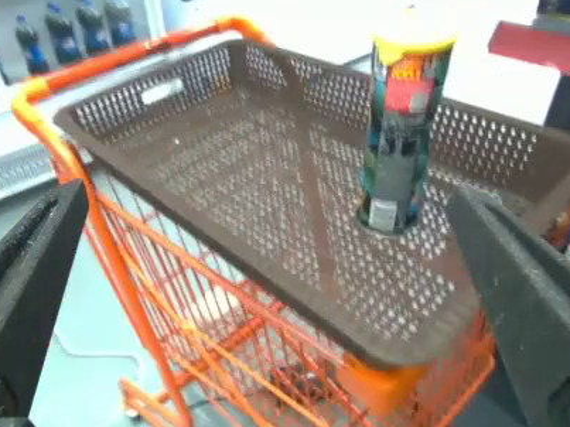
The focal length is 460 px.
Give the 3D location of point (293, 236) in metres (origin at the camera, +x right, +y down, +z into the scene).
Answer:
(0.008, 0.026, 0.522)

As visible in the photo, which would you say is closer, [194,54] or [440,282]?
[440,282]

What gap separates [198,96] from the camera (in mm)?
734

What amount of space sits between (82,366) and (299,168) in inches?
37.37

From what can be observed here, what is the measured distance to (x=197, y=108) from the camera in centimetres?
71.7

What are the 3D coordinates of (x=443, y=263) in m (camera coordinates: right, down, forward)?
(0.156, 0.050, 0.485)

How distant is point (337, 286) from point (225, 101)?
38.7 centimetres

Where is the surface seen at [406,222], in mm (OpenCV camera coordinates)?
(127, 10, 513)

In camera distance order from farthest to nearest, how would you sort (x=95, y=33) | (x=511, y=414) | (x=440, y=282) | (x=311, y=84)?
(x=95, y=33) → (x=511, y=414) → (x=311, y=84) → (x=440, y=282)

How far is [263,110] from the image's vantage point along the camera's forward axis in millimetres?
703

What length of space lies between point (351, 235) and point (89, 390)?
0.964 m

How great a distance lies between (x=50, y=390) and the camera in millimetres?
1152

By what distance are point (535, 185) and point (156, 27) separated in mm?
1574

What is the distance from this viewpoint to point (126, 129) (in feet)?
2.184

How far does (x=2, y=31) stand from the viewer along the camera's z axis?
1.538m

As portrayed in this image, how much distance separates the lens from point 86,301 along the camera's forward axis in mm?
1363

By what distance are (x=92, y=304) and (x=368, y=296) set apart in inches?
44.59

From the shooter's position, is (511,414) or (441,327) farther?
(511,414)

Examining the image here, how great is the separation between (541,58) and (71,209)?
64.9 cm

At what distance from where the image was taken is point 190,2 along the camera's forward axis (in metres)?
1.778

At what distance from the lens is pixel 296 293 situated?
35.3cm

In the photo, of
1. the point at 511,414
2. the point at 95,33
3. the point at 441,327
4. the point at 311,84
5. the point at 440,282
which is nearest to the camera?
the point at 441,327

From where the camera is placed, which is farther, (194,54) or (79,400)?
(79,400)
